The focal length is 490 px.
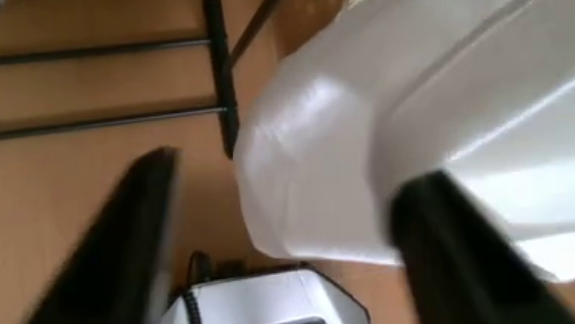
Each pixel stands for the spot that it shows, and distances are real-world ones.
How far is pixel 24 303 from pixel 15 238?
142mm

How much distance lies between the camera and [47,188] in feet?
3.325

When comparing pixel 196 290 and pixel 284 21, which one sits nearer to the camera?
pixel 196 290

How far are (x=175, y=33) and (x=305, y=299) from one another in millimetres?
672

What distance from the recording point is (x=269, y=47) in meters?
1.178

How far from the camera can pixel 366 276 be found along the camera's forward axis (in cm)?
119.2

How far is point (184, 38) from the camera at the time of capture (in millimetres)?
1133

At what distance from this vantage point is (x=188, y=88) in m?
1.118

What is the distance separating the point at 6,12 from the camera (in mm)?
1026

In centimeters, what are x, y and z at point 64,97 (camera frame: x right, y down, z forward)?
(-49.8, -14.5, 103.9)

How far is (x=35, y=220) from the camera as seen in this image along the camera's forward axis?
997mm

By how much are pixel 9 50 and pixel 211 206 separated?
1.857ft

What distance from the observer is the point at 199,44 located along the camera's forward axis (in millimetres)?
1139

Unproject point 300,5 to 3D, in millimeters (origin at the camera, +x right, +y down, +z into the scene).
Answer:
(29, -389, 1220)

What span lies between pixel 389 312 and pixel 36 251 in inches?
32.69

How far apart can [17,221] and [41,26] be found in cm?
44.0

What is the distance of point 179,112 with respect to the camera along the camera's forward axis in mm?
1100

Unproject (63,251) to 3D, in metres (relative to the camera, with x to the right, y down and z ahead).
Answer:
(-0.488, 0.194, 1.001)

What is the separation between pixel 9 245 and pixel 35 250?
54 mm
